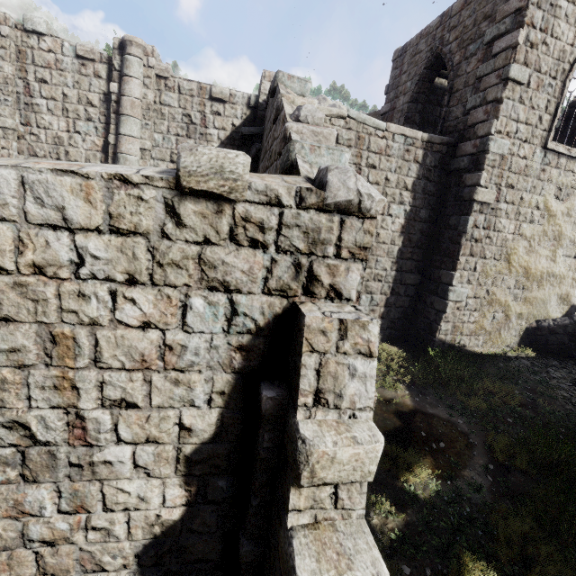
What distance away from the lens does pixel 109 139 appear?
10.2m

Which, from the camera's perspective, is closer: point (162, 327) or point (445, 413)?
point (162, 327)

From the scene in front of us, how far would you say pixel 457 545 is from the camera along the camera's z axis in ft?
14.5

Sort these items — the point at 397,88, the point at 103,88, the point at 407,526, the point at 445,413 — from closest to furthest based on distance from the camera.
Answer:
the point at 407,526 → the point at 445,413 → the point at 103,88 → the point at 397,88

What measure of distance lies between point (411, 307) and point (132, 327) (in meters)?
9.21

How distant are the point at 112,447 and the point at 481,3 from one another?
44.6 feet

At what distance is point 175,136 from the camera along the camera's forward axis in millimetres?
10781

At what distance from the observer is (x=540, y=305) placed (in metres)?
9.88

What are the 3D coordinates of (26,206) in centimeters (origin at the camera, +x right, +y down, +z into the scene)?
(-232, -72, 255)

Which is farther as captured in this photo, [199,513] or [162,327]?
[199,513]

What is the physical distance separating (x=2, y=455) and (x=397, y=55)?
16.3 m

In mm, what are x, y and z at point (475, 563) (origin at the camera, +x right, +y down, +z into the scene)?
(2784, 4093, 4273)

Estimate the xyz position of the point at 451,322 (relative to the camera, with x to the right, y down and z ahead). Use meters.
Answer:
(5.10, 1.08, 8.98)

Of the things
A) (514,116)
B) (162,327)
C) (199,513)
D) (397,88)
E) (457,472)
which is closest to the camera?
(162,327)

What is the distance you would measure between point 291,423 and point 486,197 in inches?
336

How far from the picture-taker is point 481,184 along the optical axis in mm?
7918

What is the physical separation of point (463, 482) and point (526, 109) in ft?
30.7

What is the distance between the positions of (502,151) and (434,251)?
314cm

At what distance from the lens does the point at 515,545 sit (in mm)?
4344

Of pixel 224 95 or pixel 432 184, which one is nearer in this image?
pixel 432 184

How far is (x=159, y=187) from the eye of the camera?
269 cm

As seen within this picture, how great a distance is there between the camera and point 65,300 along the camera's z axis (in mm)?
2793

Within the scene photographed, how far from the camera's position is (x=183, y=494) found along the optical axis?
3.58 meters
